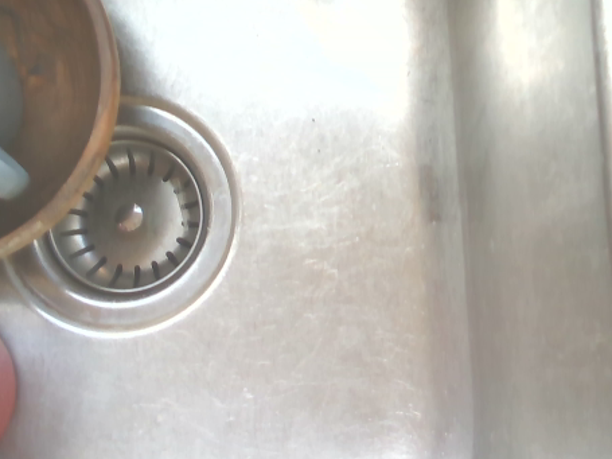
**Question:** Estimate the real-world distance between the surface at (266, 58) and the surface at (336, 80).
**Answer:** 3.0 cm

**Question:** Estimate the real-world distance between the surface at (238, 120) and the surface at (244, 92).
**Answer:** 1.2 cm

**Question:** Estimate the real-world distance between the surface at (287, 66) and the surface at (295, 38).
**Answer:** 1.2 cm

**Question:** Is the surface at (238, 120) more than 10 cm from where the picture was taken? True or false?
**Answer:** true

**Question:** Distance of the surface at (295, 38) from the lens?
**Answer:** 32.7 cm

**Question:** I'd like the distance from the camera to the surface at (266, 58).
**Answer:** 32.7 cm

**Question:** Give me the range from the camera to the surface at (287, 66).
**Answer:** 32.7 cm

